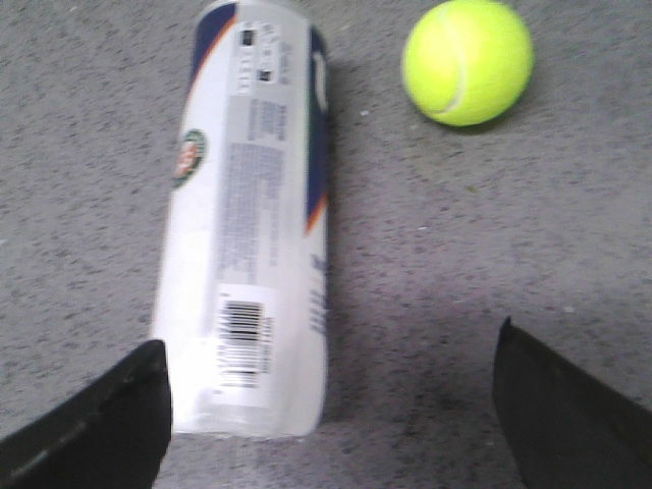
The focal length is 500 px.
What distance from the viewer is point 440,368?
233 mm

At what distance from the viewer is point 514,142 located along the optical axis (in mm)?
280

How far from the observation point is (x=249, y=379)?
0.566ft

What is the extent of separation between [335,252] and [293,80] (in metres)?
0.088

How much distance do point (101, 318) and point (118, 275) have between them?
24 mm

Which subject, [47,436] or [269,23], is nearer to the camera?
[47,436]

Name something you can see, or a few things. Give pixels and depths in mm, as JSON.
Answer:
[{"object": "can", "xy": [248, 224], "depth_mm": 194}]

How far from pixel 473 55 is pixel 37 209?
0.251 meters

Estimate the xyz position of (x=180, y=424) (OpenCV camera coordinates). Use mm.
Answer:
(-49, 63, 166)

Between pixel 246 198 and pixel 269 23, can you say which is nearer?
pixel 246 198

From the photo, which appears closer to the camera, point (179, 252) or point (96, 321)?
point (179, 252)

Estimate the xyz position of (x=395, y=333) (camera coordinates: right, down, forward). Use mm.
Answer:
(32, 48, 241)

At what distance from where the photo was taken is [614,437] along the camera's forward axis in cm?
7.2

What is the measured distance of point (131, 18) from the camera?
0.347 m

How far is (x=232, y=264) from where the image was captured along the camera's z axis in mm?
187

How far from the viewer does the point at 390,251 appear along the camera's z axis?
259 millimetres

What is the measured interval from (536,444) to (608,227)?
7.55 inches

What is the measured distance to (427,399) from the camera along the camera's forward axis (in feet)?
0.748
